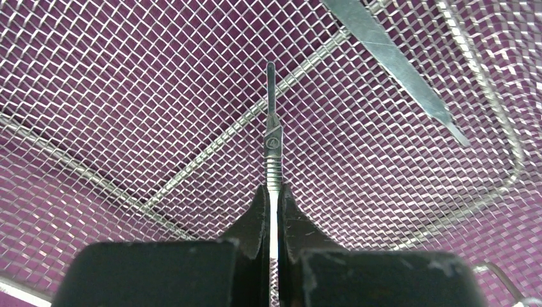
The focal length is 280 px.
- What's the camera depth reading for the point at <408, 115>? No need to be exact. Answer in a sentence.
- The depth is 157 millimeters.
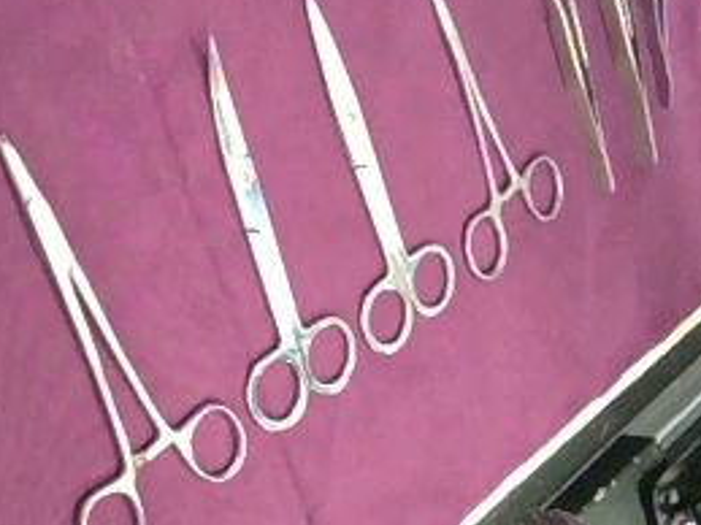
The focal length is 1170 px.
- What's the camera depth reading for the point at <445, 401>? No need to be exact. Answer in a sentence.
- The depth is 474 millimeters.
